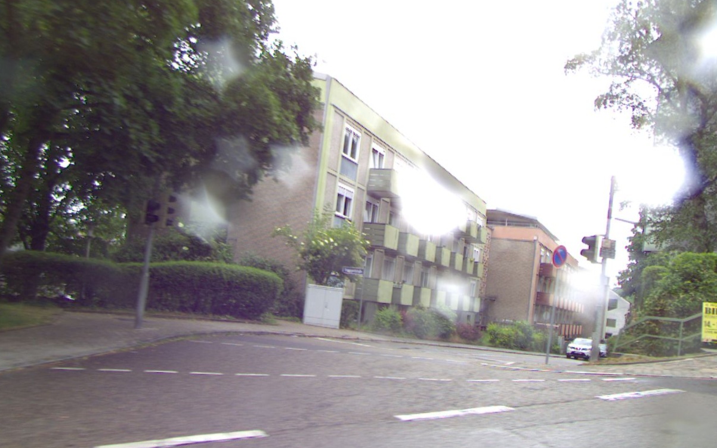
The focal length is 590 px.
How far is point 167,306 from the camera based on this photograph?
16.9 metres

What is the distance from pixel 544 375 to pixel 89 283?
11.7 meters

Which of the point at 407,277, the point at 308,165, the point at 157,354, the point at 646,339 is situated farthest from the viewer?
the point at 407,277

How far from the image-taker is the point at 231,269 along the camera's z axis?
1837 cm

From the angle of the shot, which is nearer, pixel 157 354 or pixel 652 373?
pixel 652 373

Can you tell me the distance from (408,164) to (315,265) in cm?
1428

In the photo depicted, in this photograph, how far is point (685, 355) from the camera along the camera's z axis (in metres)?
11.2

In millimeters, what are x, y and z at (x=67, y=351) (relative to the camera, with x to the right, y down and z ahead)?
(-4793, 2014, 9376)

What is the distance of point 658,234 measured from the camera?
844 inches

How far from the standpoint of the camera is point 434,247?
3897cm

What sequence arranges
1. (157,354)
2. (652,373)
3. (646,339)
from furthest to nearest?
1. (646,339)
2. (157,354)
3. (652,373)

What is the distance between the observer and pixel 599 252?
12901 mm

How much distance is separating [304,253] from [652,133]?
43.4 feet

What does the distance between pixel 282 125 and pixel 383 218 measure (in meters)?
21.5

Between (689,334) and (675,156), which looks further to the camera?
(675,156)

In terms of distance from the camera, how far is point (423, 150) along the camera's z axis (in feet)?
128

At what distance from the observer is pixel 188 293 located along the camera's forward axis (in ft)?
58.7

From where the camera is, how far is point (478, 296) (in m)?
57.1

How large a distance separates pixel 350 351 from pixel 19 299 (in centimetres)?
753

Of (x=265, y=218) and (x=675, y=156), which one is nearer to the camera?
(x=675, y=156)

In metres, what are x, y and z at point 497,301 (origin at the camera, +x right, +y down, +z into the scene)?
(13.33, 7.20, 56.72)

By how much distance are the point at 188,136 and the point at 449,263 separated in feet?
108

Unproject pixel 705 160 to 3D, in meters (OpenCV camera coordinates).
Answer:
(11.12, -1.92, 19.45)
